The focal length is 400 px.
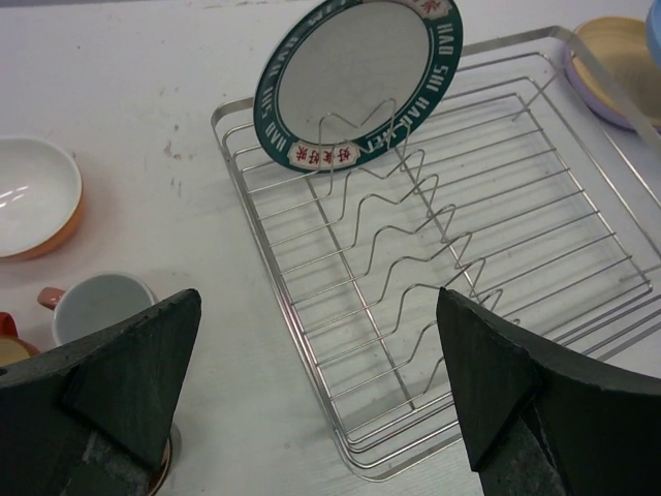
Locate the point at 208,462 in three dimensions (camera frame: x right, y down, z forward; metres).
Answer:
(-0.107, 0.176, 0.332)

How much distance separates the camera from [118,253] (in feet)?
1.265

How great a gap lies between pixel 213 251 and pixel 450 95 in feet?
1.168

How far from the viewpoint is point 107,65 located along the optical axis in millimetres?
466

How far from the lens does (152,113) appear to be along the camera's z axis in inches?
17.71

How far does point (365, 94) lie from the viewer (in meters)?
0.377

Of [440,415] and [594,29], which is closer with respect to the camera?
[440,415]

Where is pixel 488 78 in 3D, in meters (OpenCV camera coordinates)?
(0.204, -0.234, 0.540)

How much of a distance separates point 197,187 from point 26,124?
0.196 m

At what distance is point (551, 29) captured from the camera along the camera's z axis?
1.423ft

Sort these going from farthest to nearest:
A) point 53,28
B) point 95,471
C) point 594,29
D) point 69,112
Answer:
point 594,29
point 53,28
point 69,112
point 95,471

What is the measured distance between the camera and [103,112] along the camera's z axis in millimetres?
442

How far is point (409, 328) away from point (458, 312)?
0.276 metres

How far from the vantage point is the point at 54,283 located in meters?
0.368

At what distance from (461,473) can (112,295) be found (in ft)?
1.075

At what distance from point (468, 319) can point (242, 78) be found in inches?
18.04

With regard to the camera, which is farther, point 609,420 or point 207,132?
point 207,132

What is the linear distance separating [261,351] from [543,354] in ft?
1.030

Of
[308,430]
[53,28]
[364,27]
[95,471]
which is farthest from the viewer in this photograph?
[53,28]

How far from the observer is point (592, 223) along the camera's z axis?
0.474m

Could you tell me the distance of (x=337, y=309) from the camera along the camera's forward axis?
0.394 metres

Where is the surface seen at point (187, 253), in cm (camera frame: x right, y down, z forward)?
(-14.7, 0.2, 39.5)

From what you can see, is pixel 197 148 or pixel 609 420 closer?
pixel 609 420
